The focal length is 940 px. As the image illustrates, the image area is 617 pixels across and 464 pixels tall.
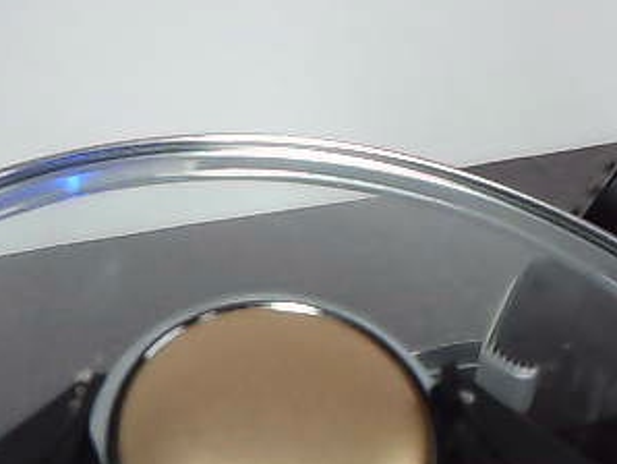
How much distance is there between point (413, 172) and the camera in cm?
23.7

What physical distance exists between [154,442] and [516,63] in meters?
0.880

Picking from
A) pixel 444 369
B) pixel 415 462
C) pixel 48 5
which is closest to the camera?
pixel 415 462

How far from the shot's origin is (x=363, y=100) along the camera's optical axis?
90.4 centimetres

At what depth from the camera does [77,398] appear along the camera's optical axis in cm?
11.5

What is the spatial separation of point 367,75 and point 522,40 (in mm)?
159

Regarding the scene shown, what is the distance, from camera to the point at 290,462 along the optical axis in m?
0.099

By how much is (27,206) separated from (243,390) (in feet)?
0.451

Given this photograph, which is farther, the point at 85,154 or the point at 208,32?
the point at 208,32

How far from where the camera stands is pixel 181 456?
0.323 feet

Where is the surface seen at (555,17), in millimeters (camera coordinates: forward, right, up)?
(915, 238, 207)

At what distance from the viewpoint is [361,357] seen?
0.110 metres

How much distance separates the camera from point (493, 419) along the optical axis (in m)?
0.113

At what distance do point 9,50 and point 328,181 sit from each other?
61.1cm

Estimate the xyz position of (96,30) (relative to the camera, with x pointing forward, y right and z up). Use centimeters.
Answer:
(79.3, -18.1, 17.3)

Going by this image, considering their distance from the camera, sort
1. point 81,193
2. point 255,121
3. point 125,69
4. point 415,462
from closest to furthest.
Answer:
point 415,462 → point 81,193 → point 125,69 → point 255,121

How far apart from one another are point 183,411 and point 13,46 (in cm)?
73.6

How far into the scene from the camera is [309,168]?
0.239 m

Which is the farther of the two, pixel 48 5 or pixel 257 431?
pixel 48 5

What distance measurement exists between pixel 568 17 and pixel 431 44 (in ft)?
0.461

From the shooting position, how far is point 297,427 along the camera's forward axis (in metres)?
0.102

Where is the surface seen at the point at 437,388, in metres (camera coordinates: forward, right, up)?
(0.119, 0.016, -0.020)

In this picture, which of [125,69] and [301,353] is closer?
[301,353]
